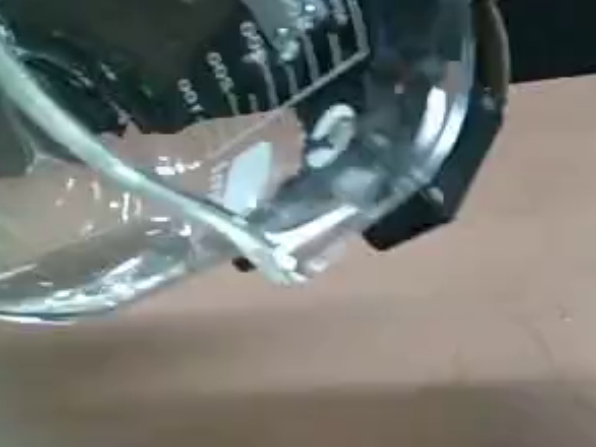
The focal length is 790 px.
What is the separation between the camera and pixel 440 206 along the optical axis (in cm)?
26.0

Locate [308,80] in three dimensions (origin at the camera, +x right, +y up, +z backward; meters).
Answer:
(0.004, 0.042, -0.241)

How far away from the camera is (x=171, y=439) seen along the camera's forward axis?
482mm

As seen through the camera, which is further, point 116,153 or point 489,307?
point 489,307

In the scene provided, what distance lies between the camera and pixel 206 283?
0.718 m

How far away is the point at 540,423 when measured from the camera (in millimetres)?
422

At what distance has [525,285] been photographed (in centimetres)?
59.0

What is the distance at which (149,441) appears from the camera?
48.5cm

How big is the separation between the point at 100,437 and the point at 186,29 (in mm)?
336

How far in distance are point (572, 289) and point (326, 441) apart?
0.236 m

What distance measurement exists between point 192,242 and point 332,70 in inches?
2.65

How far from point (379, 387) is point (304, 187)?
282 mm

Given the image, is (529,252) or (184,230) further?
(529,252)

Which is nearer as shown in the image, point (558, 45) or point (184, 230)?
point (184, 230)

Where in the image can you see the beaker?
[177,64]

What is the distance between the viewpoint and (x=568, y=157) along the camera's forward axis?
88.4cm

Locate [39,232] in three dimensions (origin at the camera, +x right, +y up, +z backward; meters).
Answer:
(-0.071, -0.003, -0.226)

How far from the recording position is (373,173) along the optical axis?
24.5 cm
